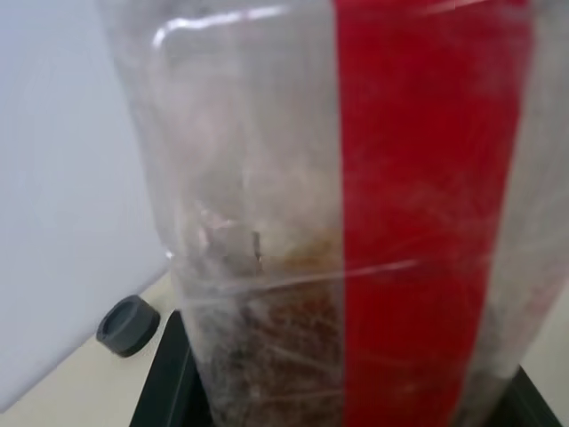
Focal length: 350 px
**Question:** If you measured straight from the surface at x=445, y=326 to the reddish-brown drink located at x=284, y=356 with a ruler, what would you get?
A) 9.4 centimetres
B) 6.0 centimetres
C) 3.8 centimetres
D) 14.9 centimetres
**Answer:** C) 3.8 centimetres

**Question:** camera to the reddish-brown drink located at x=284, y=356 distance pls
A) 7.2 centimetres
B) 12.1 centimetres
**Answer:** A) 7.2 centimetres

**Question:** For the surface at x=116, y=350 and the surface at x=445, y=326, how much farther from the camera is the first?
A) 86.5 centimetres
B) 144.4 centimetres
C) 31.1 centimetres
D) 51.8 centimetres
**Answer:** C) 31.1 centimetres

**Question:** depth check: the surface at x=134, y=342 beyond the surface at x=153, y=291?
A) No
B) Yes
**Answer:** A) No

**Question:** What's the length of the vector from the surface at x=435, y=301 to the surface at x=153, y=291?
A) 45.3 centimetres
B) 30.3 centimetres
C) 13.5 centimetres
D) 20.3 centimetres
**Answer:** A) 45.3 centimetres

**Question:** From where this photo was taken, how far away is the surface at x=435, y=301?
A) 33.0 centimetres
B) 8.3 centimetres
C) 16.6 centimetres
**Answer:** B) 8.3 centimetres

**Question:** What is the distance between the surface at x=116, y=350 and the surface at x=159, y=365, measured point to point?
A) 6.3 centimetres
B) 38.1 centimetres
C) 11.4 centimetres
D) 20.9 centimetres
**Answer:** B) 38.1 centimetres

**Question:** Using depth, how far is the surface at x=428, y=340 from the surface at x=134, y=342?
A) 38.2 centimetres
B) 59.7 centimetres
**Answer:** A) 38.2 centimetres

